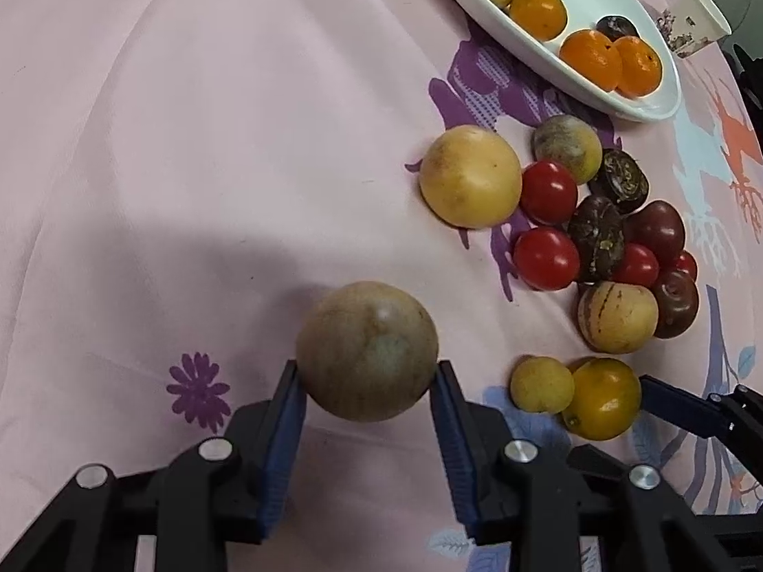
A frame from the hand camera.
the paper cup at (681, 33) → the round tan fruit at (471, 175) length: 383 mm.
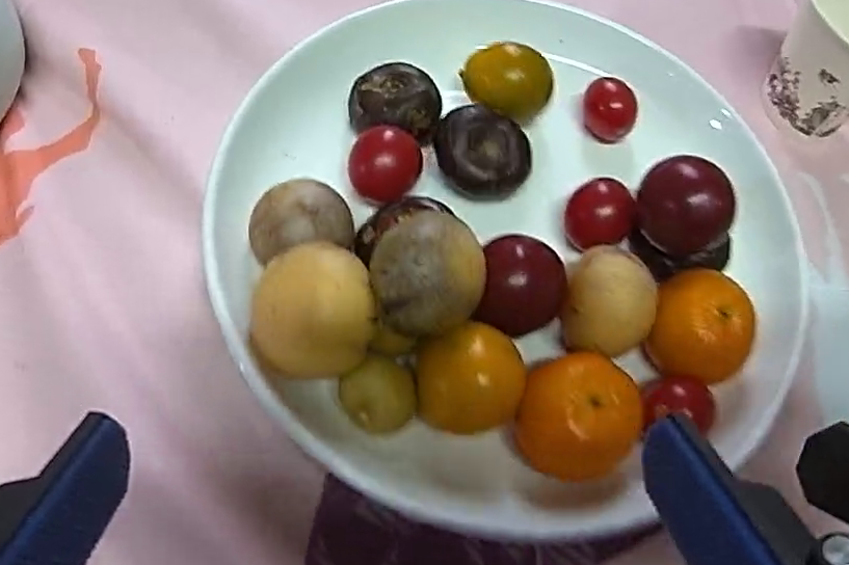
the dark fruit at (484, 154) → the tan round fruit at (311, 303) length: 108 mm.
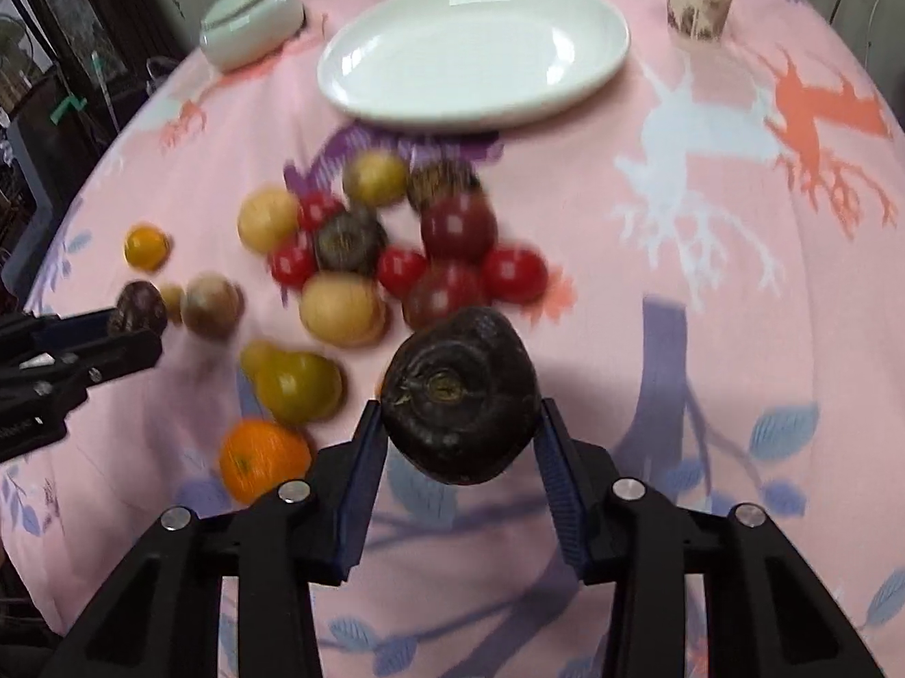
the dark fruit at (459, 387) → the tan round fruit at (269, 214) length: 189 mm.
